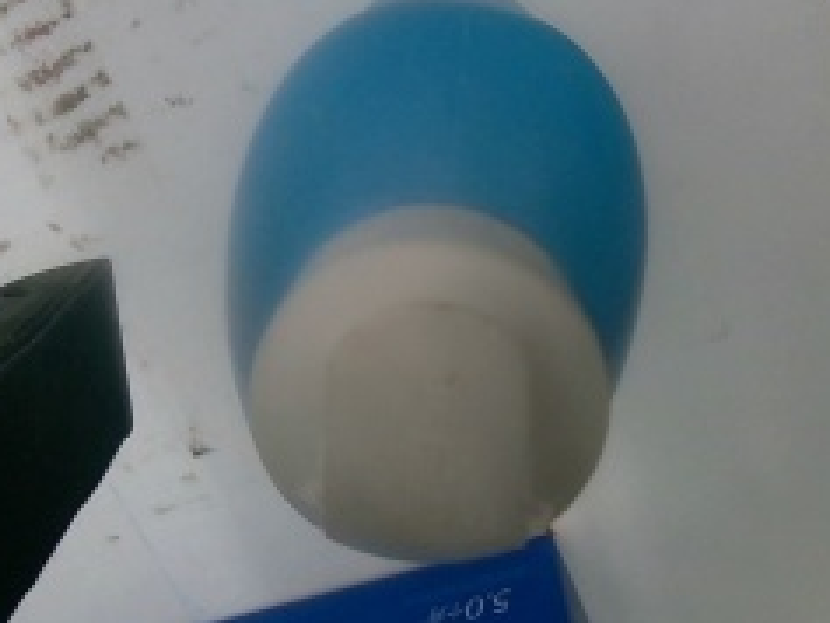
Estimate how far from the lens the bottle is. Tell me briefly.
Somewhere near 6.4 centimetres.
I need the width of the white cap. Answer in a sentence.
I'd estimate 3.0 centimetres.
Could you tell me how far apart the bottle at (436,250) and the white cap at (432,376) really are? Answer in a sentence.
I'd say 1.2 centimetres.
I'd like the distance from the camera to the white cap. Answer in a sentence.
I'd estimate 5.6 centimetres.
